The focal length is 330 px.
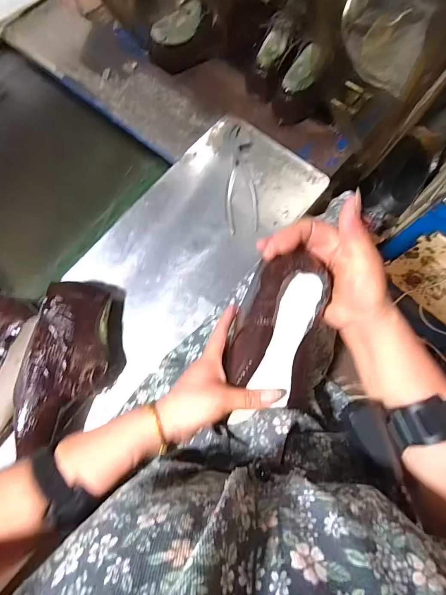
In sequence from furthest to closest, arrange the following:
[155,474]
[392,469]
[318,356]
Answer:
[318,356]
[392,469]
[155,474]

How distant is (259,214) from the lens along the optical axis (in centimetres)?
53.7

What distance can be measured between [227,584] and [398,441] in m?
0.204

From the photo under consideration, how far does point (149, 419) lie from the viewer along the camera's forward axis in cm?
33.4

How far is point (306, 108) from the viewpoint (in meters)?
0.650

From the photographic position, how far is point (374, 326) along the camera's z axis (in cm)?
30.9

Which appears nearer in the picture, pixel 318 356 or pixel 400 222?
pixel 318 356

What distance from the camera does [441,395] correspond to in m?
0.299

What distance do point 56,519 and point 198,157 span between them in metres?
0.518

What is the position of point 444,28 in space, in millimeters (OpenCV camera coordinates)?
(262, -317, 395)

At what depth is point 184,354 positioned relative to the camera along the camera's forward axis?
0.461 m

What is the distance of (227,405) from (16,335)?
29.8cm

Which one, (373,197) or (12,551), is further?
(373,197)

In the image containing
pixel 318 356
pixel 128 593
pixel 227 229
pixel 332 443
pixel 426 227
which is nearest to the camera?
pixel 128 593

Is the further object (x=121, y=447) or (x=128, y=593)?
(x=121, y=447)

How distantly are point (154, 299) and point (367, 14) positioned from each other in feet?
1.633

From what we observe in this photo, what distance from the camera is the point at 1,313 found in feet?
1.490

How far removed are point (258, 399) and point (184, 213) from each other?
32.8 centimetres

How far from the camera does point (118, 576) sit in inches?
6.86

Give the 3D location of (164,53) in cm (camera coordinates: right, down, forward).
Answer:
(-11.4, -47.7, 65.6)

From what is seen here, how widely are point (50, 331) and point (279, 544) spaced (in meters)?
0.364

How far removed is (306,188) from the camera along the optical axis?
54.8 centimetres

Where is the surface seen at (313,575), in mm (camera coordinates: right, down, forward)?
(48, 148, 178)
